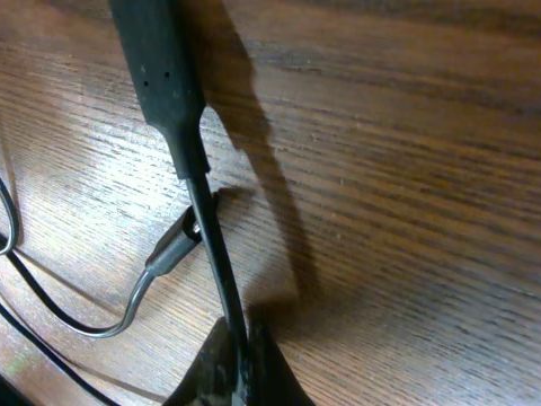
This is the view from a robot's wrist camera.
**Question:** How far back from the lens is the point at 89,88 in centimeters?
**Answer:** 8.7

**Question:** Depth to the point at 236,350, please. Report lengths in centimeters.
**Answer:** 8.1

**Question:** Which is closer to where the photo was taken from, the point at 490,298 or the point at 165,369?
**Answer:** point at 490,298

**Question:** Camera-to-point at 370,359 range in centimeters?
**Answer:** 8.2

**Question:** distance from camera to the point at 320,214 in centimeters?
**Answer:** 7.1

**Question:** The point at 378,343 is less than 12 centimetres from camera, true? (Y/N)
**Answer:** Y

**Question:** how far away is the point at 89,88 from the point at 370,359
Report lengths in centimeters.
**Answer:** 9.2

